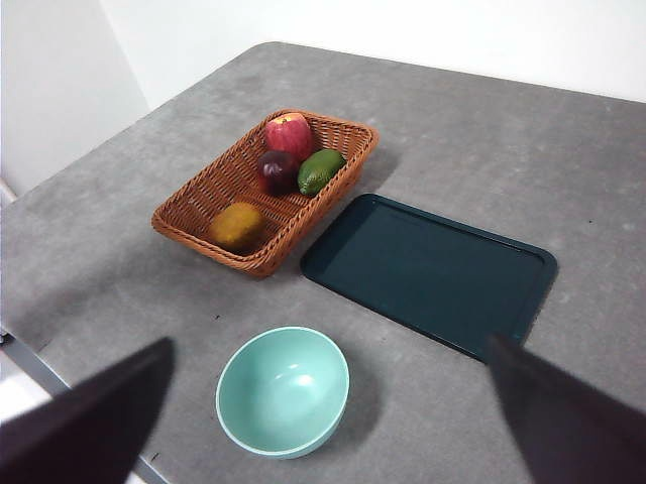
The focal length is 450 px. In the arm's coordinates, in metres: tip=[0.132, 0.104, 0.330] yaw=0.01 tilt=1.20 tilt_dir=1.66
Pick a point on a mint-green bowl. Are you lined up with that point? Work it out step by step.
Mint-green bowl: pixel (284, 391)
Going straight down, the gripper lands: below the image
Offset right in the image ≈ -0.102 m
Offset up in the image ≈ 0.159 m
Image right, in the arm's axes = (cos(yaw), sin(yaw)) = (cos(0.01), sin(0.01)) = (1.000, 0.010)
Image up, in the arm's axes = (-sin(yaw), cos(yaw)) = (-0.010, 1.000)
Move = offset right * image right + offset up * image up = -0.102 * (1.000, 0.010) + 0.159 * (-0.010, 1.000) = (-0.104, 0.158) m
Target = tip + move = (0.132, 0.104) + (-0.104, 0.158) = (0.028, 0.262) m
Distance to move = sqrt((-0.104)^2 + 0.158^2) = 0.189 m
Lined up (within 0.02 m)? 0.189 >= 0.02, so no
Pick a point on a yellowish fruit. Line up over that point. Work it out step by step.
Yellowish fruit: pixel (237, 225)
Going straight down, the gripper lands: below the image
Offset right in the image ≈ -0.158 m
Offset up in the image ≈ 0.345 m
Image right, in the arm's axes = (cos(yaw), sin(yaw)) = (cos(0.01), sin(0.01)) = (1.000, 0.010)
Image up, in the arm's axes = (-sin(yaw), cos(yaw)) = (-0.010, 1.000)
Move = offset right * image right + offset up * image up = -0.158 * (1.000, 0.010) + 0.345 * (-0.010, 1.000) = (-0.161, 0.343) m
Target = tip + move = (0.132, 0.104) + (-0.161, 0.343) = (-0.029, 0.447) m
Distance to move = sqrt((-0.161)^2 + 0.343^2) = 0.379 m
Lined up before the move (within 0.02 m)? 0.379 >= 0.02, so no
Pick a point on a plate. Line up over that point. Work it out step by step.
Plate: pixel (429, 271)
Going straight down, the gripper lands: below the image
Offset right in the image ≈ 0.061 m
Offset up in the image ≈ 0.292 m
Image right, in the arm's axes = (cos(yaw), sin(yaw)) = (cos(0.01), sin(0.01)) = (1.000, 0.010)
Image up, in the arm's axes = (-sin(yaw), cos(yaw)) = (-0.010, 1.000)
Move = offset right * image right + offset up * image up = 0.061 * (1.000, 0.010) + 0.292 * (-0.010, 1.000) = (0.058, 0.293) m
Target = tip + move = (0.132, 0.104) + (0.058, 0.293) = (0.190, 0.397) m
Distance to move = sqrt(0.058^2 + 0.293^2) = 0.299 m
Lined up before the move (within 0.02 m)? 0.299 >= 0.02, so no
